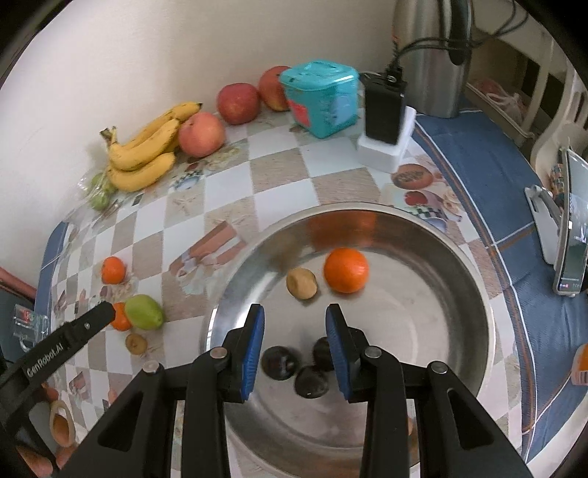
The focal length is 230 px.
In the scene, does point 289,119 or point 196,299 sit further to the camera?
point 289,119

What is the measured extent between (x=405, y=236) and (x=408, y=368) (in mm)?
131

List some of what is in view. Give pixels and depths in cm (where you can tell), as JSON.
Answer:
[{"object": "steel flask", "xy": [430, 55]}, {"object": "black charger", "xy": [384, 114], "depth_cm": 17.4}, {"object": "stand", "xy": [549, 228]}, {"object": "brown kiwi", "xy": [301, 283], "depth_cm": 18.0}, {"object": "steel bowl", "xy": [450, 275], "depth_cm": 15.4}, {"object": "pear", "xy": [144, 311], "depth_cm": 19.2}]

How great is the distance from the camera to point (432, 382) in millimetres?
57

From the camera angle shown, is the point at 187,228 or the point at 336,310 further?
the point at 187,228

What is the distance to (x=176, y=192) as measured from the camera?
11.40 inches

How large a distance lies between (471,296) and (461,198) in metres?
0.122

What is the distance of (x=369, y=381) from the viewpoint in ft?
0.214

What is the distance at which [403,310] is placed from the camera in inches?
6.72

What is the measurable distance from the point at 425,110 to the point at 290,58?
0.819 ft

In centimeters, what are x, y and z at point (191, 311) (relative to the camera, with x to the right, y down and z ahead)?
(-10.6, 6.2, 21.4)

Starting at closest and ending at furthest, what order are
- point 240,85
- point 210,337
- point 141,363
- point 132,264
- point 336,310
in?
point 336,310
point 210,337
point 141,363
point 132,264
point 240,85

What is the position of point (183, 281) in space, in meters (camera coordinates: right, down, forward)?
(-0.122, 0.032, 0.230)

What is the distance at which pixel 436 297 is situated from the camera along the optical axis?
16.3cm

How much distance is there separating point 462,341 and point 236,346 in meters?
0.175

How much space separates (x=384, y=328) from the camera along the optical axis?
16.9cm

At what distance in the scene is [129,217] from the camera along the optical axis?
0.302 m

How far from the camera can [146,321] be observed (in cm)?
19.1
